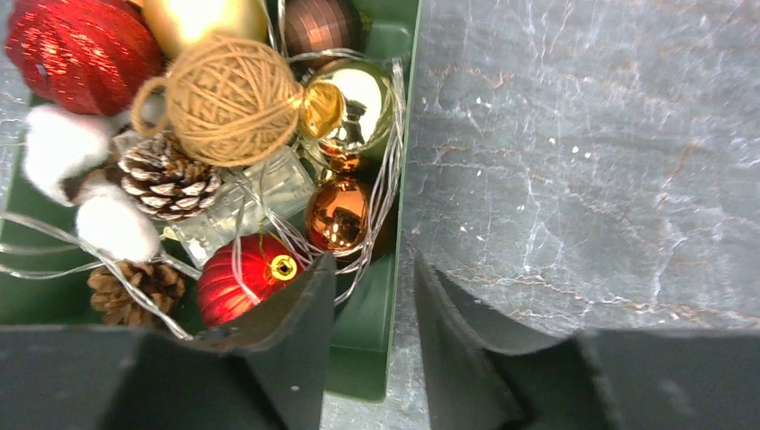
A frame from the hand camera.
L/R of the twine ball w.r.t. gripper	left
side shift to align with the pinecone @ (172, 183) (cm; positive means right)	-9.0
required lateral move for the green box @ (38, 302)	left
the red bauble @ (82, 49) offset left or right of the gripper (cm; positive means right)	-11.9
